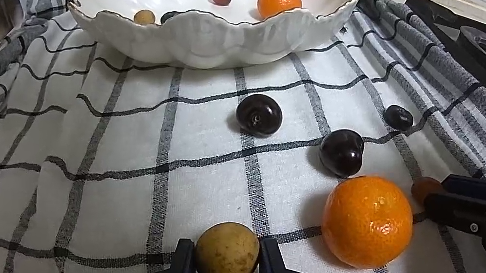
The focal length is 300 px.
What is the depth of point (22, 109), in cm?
21.7
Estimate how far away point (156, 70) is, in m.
0.24
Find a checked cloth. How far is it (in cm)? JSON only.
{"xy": [58, 181], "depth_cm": 15.7}
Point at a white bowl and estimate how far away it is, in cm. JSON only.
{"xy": [206, 36], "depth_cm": 17.3}
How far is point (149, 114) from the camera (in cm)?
20.5
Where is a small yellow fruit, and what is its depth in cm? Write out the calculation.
Position in the image: (228, 247)
Edge pixels: (196, 254), (258, 254)
Size in the image = 258 − 196 = 62 px
Real size ≈ 2.4 cm
Distance = focal length × real size / size in the image = 300 × 2.4 / 62 = 11.6 cm
